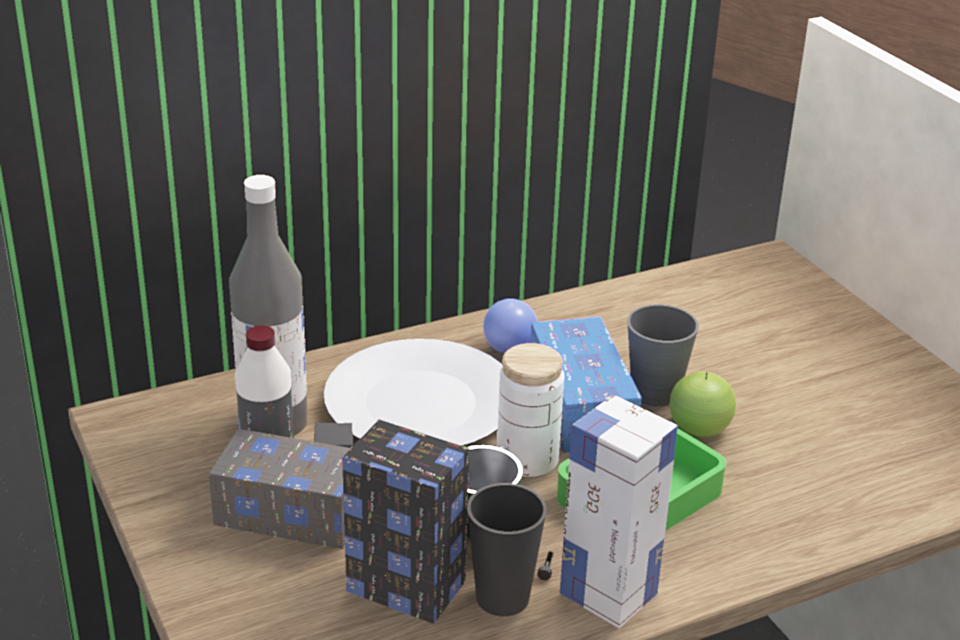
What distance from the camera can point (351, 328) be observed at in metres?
2.08

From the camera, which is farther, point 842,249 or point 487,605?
point 842,249

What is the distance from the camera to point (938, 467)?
161.4 cm

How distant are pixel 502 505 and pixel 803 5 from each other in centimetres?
276.4

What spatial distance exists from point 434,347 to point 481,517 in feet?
1.32

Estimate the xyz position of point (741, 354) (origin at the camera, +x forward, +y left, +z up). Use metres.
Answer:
(1.795, -0.320, -0.042)

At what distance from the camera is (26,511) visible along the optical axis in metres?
2.46

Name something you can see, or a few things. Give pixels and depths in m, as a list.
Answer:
- plate [418,389]: 1.708 m
- bolt [545,569]: 1.436 m

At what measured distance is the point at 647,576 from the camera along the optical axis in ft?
4.58

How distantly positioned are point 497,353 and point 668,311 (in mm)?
219

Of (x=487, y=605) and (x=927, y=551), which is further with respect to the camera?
(x=927, y=551)

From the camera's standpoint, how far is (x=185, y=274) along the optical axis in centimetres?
191.5

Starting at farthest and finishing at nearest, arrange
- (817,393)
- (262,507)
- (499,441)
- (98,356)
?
(98,356) → (817,393) → (499,441) → (262,507)

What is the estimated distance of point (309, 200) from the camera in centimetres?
194.4

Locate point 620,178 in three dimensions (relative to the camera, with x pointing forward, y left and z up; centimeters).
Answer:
(216.5, -20.8, 20.9)

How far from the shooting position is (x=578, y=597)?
4.628 feet

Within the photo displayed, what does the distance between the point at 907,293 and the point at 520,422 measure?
0.59 meters

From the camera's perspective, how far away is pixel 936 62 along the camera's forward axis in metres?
3.66
